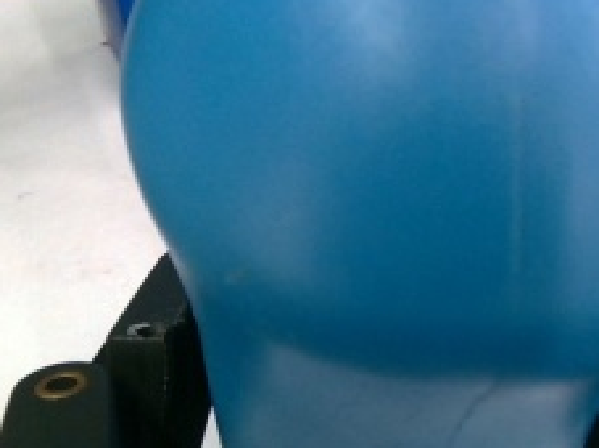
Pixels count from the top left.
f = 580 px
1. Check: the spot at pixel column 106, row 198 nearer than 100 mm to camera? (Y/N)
N.
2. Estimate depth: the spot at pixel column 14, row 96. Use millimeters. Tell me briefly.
Roughly 392 mm from the viewpoint.
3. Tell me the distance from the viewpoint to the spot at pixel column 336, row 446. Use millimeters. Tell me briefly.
I'd say 63 mm.
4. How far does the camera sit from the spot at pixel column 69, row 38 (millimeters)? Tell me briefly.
Somewhere near 451 mm.
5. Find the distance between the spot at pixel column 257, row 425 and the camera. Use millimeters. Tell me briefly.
The camera is 66 mm from the spot at pixel column 257, row 425.
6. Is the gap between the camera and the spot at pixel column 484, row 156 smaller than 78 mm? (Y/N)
Y.
